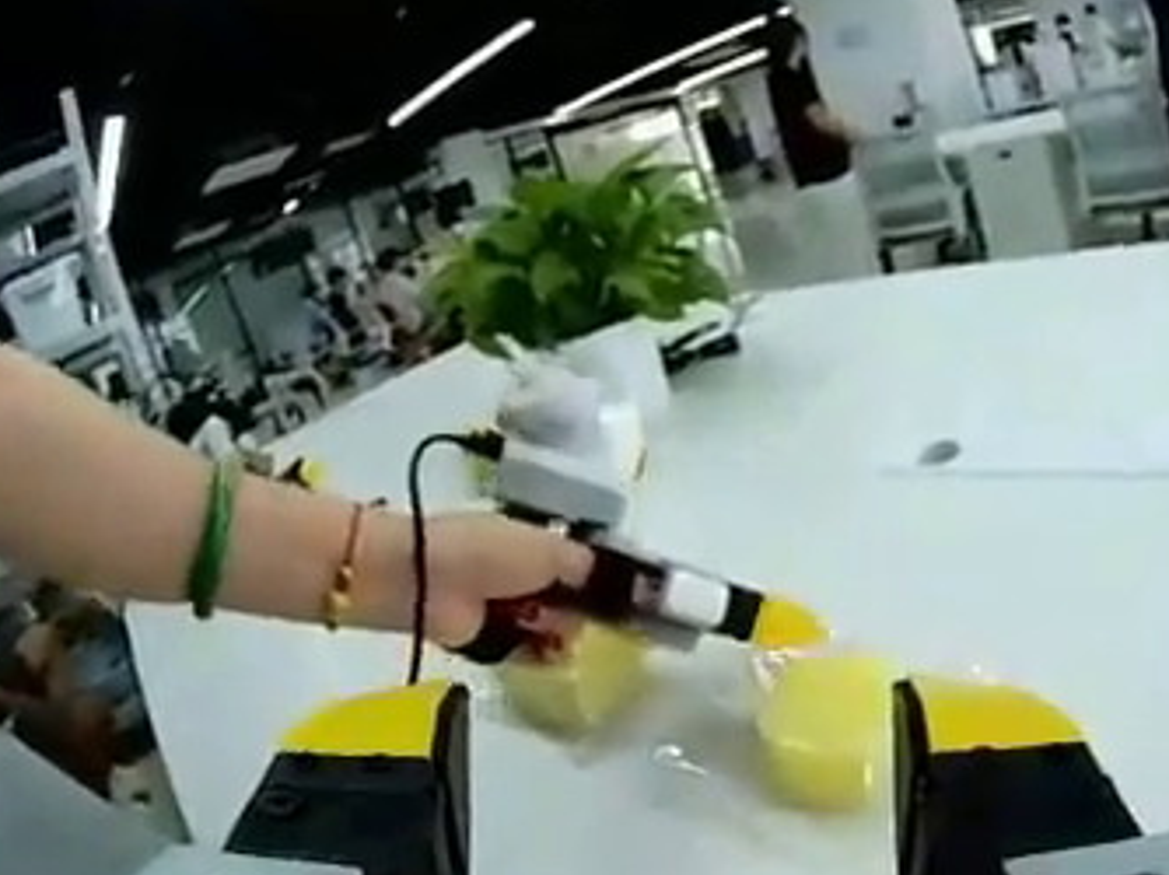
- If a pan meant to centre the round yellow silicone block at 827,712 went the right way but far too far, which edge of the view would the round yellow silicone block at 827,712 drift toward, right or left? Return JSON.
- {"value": "left"}
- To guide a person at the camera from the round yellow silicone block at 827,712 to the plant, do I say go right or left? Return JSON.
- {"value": "left"}
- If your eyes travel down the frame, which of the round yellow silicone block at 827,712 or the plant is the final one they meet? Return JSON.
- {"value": "the round yellow silicone block"}
